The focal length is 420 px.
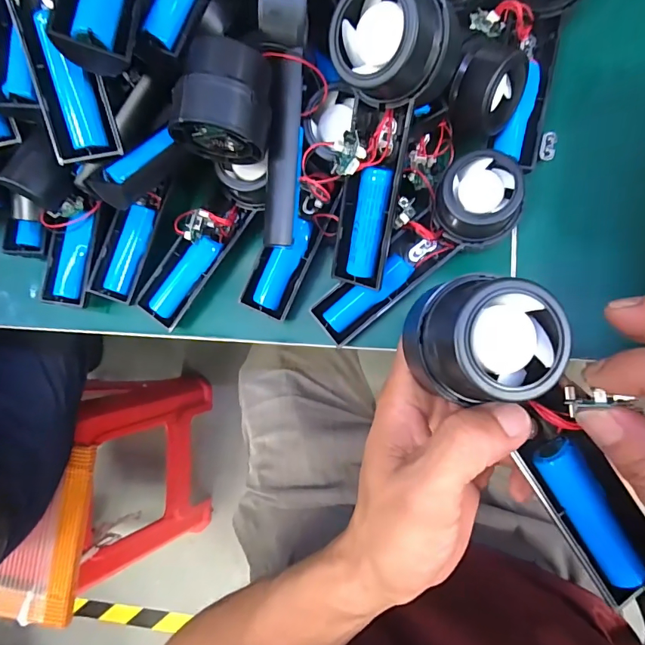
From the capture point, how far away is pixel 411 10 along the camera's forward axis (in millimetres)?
192

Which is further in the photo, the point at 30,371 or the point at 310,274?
the point at 30,371

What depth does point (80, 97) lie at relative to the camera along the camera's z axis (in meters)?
0.234

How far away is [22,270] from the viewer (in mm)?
344

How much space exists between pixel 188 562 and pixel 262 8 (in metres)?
1.148

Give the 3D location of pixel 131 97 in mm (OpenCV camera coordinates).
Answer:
(-119, -140, 261)

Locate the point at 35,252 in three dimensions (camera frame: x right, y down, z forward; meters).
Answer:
(-0.219, -0.053, 0.323)

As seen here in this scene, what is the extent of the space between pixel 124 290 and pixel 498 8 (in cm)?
33.3

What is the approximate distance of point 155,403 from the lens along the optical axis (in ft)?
2.851

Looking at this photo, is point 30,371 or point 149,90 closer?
point 149,90

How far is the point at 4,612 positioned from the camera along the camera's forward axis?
0.546 meters

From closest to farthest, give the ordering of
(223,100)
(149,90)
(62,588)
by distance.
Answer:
(223,100) < (149,90) < (62,588)

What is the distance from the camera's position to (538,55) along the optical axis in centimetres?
30.0

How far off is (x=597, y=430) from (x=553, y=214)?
190mm

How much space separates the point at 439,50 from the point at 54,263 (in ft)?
0.978

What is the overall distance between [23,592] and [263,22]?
2.353 ft

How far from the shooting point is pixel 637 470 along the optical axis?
0.161 m

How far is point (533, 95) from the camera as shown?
0.293 metres

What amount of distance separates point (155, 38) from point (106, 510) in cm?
102.9

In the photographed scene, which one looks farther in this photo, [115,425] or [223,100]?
[115,425]

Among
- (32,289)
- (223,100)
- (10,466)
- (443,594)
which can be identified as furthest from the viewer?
(10,466)

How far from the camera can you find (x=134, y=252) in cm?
31.8

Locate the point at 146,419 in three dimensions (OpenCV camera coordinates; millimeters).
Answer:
(-343, 190, 825)
